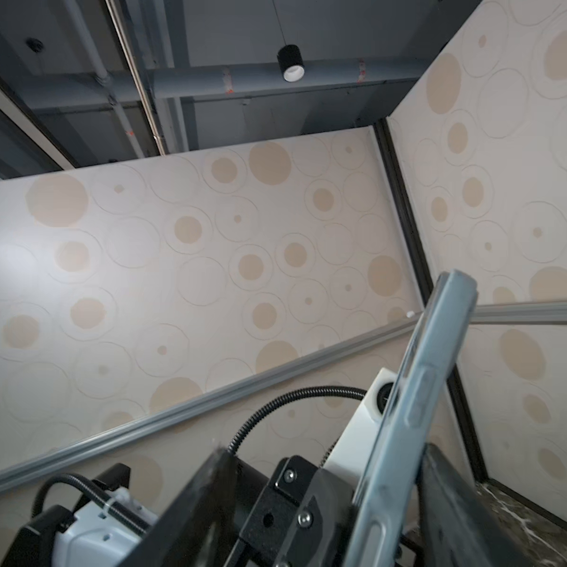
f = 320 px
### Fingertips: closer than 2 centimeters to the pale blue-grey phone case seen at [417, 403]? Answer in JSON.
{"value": false}

